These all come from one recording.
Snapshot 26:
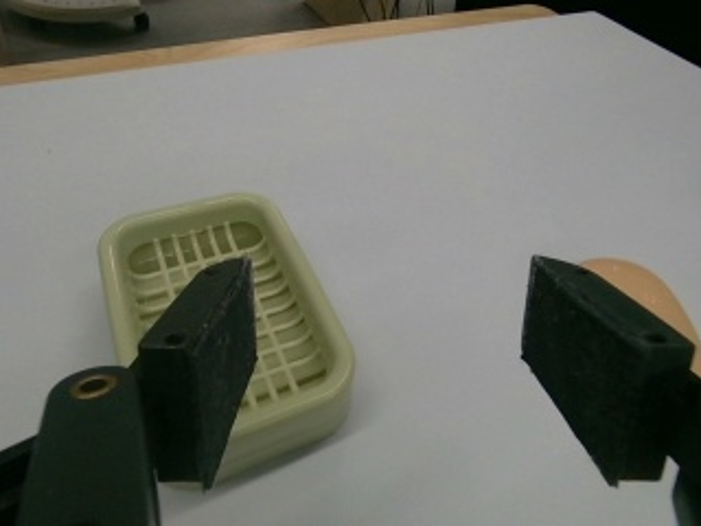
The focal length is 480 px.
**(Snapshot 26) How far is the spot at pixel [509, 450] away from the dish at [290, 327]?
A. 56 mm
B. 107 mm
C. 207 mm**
B

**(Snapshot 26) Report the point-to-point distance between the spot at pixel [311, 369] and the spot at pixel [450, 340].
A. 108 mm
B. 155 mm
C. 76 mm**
C

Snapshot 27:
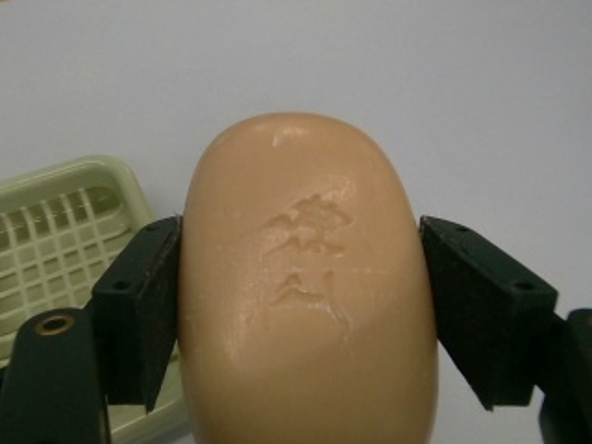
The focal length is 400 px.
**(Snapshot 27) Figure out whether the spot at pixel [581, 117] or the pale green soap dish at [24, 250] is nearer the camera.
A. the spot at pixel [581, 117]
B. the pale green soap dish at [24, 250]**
B

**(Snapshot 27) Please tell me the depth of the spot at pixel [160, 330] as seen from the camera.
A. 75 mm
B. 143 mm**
A

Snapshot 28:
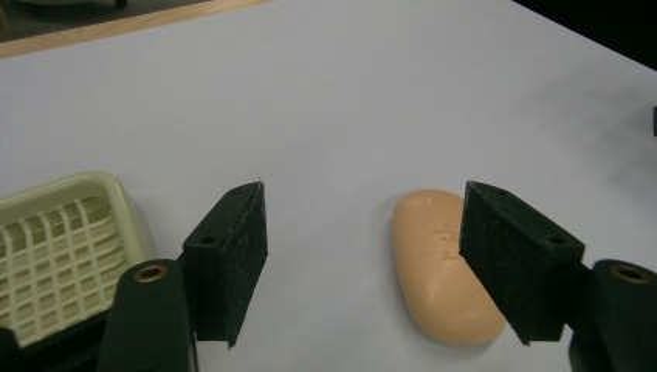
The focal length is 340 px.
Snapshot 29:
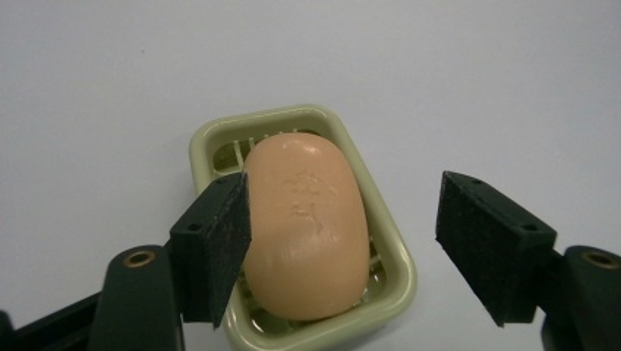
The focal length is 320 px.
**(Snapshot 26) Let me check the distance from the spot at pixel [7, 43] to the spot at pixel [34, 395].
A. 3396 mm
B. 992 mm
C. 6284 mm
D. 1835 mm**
D

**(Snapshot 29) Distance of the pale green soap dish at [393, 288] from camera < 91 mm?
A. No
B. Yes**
A

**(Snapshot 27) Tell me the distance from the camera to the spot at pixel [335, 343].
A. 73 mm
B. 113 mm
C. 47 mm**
A

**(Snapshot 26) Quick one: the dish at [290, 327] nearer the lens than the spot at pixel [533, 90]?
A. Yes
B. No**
A

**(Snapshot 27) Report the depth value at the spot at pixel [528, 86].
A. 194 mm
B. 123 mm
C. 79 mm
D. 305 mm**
D

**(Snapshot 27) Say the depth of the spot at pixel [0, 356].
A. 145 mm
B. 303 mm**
A

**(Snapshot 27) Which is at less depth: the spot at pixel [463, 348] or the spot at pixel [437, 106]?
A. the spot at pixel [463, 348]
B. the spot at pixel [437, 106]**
A

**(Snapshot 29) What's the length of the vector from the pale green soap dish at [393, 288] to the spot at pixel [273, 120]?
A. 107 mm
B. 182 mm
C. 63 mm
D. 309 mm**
A

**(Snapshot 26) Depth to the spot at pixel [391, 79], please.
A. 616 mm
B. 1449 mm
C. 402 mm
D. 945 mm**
C

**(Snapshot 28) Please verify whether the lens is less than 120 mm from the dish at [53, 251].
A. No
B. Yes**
A

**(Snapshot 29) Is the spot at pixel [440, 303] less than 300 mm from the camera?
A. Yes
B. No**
A

